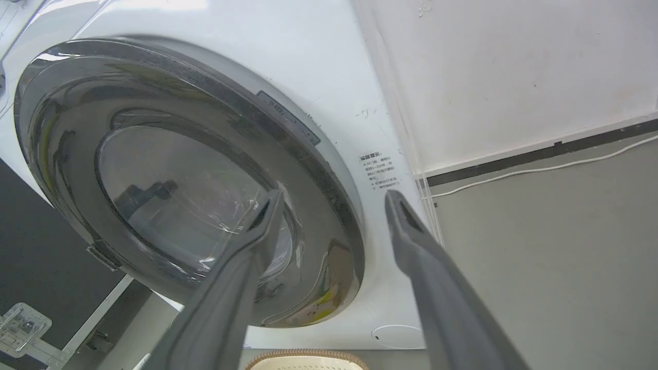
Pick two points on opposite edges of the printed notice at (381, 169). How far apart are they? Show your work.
Actual size ≈ 2.9 cm
Edge pixels: (367, 174), (393, 165)
Apparent size = sqrt((393 - 367)^2 + (174 - 165)^2) = 28 px
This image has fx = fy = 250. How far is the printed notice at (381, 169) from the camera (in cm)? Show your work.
Depth = focal length * actual size / apparent size = 250 * 2.9 / 28 = 25.9 cm
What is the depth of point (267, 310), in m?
0.411
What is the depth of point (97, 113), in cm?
26.3
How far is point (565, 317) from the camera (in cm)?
45.1
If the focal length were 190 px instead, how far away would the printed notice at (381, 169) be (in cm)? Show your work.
Depth = focal length * actual size / apparent size = 190 * 2.9 / 28 = 19.7 cm
